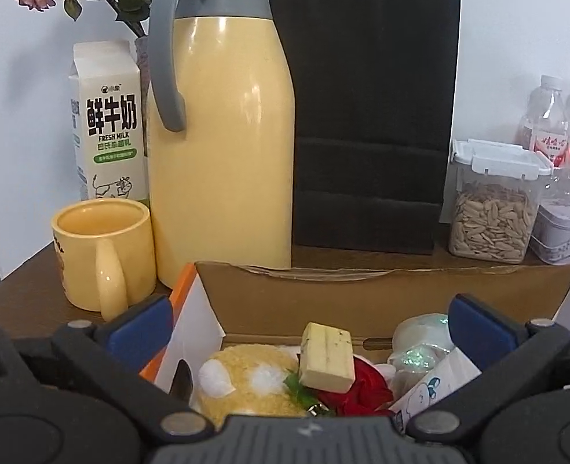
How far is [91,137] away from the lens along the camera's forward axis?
0.427 m

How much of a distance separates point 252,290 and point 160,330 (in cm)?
18.9

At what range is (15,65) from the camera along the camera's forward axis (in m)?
0.602

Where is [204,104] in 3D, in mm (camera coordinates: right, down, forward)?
(-64, -99, 326)

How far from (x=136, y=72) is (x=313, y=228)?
0.269 m

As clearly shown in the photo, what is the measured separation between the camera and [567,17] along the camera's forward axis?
453 mm

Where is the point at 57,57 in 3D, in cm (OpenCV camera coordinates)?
(-37.4, -27.0, 58.8)

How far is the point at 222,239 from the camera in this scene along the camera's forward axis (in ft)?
1.220

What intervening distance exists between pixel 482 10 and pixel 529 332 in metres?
0.535

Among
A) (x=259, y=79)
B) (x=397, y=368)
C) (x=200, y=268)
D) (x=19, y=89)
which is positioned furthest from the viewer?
(x=19, y=89)

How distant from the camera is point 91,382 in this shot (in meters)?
0.074

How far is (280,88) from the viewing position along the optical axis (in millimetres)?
357

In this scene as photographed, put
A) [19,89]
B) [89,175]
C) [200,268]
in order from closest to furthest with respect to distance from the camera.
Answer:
[200,268], [89,175], [19,89]

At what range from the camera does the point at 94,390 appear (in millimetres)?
74

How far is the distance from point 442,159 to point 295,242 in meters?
0.196

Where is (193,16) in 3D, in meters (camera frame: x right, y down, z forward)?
(-0.078, -0.175, 0.319)

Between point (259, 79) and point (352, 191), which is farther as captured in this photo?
point (352, 191)

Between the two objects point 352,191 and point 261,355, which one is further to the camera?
point 352,191

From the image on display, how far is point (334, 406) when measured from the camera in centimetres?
17.9

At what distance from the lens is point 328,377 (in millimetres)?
175

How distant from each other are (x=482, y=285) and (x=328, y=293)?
0.123 metres

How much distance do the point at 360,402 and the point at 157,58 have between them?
10.07 inches
